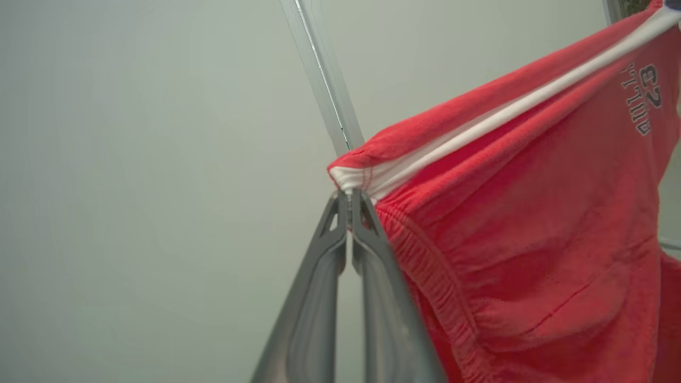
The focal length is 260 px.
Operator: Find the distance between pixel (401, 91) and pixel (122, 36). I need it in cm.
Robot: 50.1 cm.
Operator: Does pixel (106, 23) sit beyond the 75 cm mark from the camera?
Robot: No.
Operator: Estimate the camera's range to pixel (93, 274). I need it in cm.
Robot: 40.4 cm.
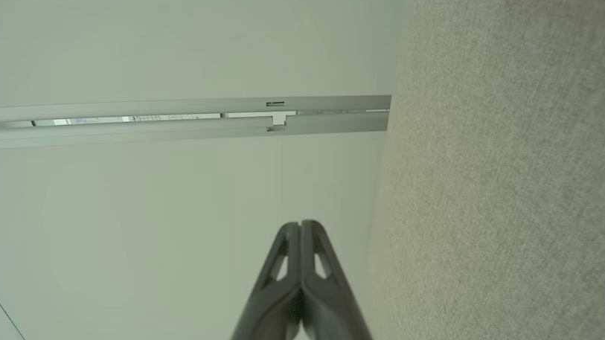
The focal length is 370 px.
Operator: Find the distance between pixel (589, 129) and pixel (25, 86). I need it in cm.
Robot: 75.3 cm.
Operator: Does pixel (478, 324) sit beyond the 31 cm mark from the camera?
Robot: No.
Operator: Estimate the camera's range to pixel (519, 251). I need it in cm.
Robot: 18.9 cm.
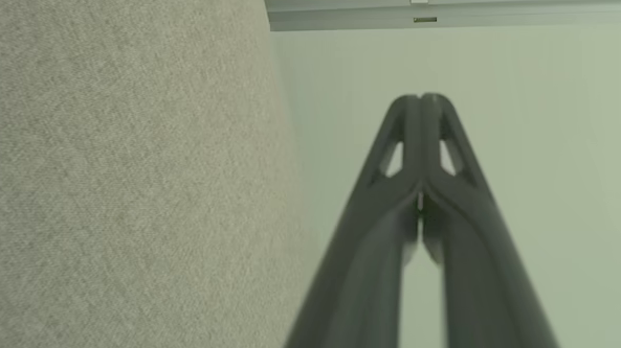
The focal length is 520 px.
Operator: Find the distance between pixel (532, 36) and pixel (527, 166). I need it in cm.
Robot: 23.5 cm.
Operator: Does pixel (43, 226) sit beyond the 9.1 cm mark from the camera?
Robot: Yes.
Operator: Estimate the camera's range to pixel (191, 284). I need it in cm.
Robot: 30.2 cm.
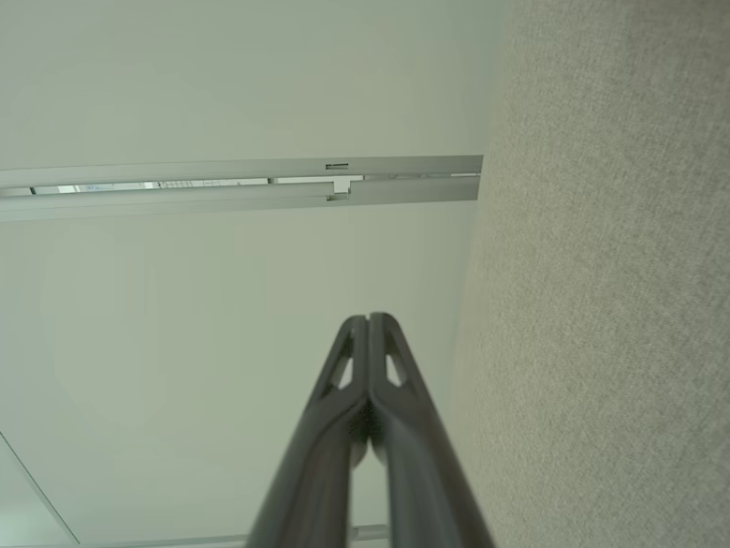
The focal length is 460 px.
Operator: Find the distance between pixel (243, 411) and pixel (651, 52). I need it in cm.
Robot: 86.0 cm.
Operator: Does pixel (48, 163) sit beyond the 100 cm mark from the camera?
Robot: No.
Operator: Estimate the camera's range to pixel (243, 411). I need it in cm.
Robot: 88.4 cm.
